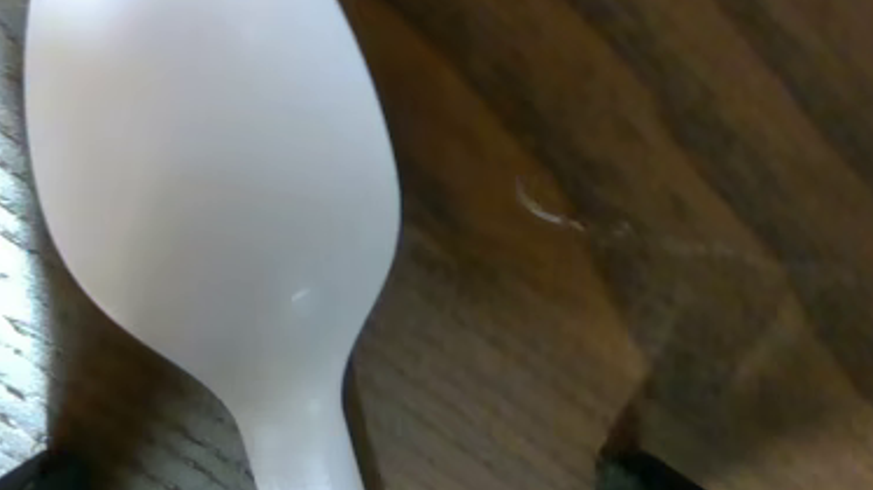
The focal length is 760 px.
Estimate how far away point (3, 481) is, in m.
0.082
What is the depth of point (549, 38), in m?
0.073
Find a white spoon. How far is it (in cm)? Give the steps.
Position in the image: (213, 148)
Edges: (78, 279), (397, 221)
Apparent span = sqrt((397 - 78)**2 + (279 - 221)**2) = 324 px
Physical span ~ 3.5 cm
Distance = focal length * physical span / apparent span = 760 * 3.5 / 324 = 8.2 cm
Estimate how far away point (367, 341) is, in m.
0.088
